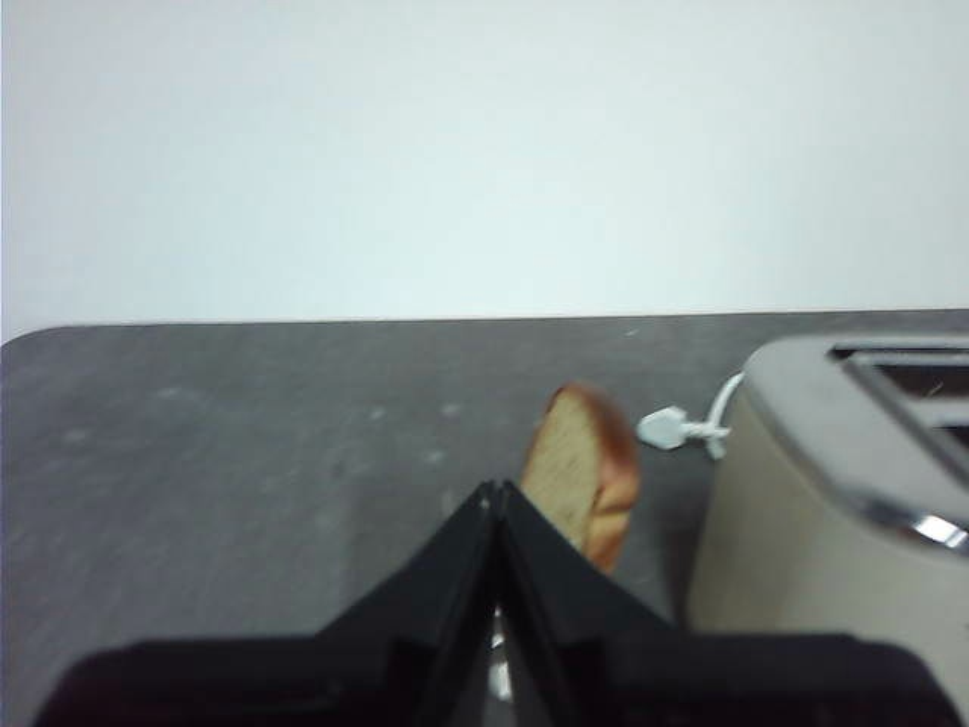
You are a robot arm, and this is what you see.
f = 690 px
Question: Which way must the bread @ (583, 471) move to reach the toaster @ (833, 485), left or right?
Answer: right

Question: Is it true that advancing the gripper 5 cm would make its fingertips overshoot the toaster @ (833, 485)? (yes/no)
Answer: no

